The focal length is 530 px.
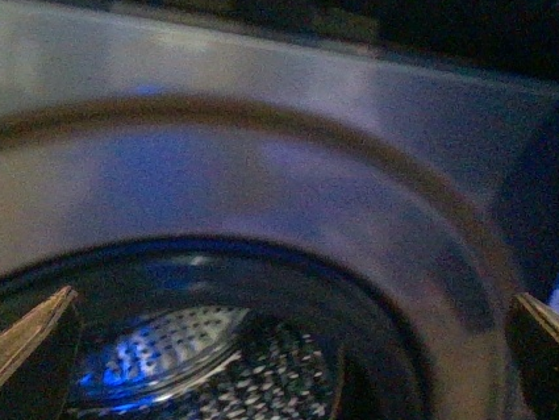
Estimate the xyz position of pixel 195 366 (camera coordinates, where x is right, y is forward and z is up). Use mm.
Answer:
(-114, 703, -211)

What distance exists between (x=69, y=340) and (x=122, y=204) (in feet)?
0.398

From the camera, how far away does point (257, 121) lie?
0.213m

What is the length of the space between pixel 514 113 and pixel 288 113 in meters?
0.118

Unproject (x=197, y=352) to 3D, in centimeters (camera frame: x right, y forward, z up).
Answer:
(-11.1, 70.6, -19.3)

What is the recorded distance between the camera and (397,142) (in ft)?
0.787

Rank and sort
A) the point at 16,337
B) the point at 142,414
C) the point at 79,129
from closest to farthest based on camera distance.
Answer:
the point at 16,337 → the point at 79,129 → the point at 142,414

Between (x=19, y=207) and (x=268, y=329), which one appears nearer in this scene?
(x=19, y=207)

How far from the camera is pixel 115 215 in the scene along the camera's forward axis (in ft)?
0.683

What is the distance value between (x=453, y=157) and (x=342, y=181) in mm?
56

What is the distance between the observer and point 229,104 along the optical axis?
0.669ft

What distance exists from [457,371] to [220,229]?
18.7 centimetres

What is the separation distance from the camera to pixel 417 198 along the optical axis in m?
0.261

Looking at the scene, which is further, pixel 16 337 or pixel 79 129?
pixel 79 129

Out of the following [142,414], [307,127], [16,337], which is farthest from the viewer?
[142,414]

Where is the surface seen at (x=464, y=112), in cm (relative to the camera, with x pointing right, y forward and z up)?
(8.5, 24.7, 4.5)

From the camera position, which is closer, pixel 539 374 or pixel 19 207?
pixel 539 374

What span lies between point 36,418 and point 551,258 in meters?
0.306

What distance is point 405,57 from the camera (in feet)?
0.751

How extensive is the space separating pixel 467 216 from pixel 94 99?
193 mm

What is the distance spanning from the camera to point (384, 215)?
0.849 feet

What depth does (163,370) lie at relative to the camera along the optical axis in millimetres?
695

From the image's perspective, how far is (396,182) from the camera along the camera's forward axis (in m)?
0.252
